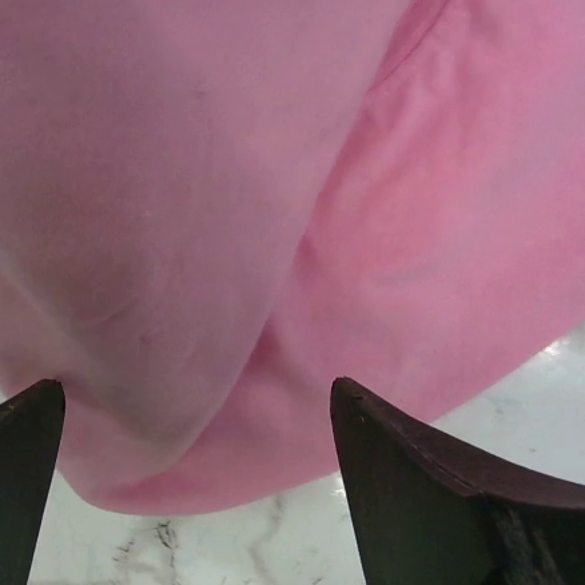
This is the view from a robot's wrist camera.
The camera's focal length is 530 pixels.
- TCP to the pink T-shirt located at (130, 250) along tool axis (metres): 0.03
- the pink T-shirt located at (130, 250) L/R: left
